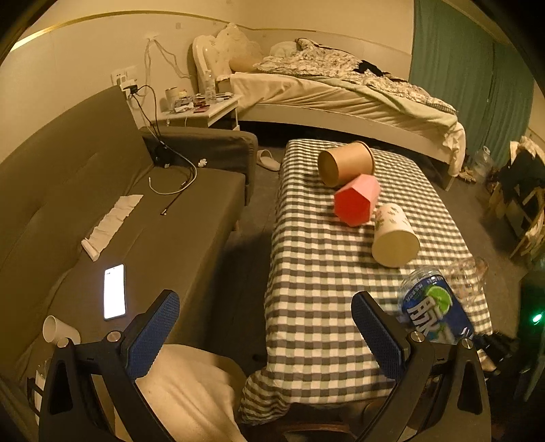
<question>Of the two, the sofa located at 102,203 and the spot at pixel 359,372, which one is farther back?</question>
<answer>sofa located at 102,203</answer>
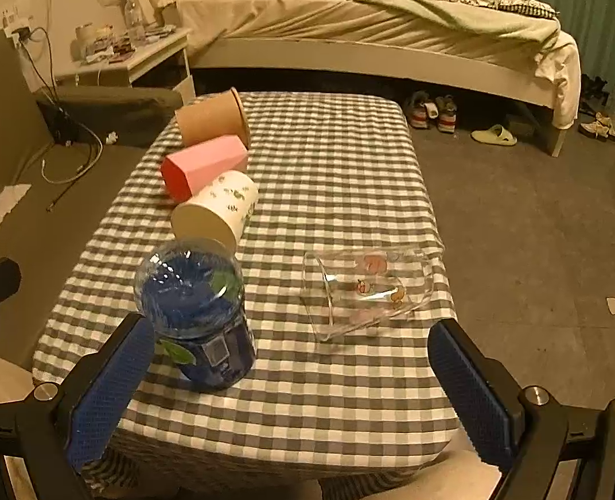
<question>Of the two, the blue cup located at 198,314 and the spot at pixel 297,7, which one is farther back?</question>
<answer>spot at pixel 297,7</answer>
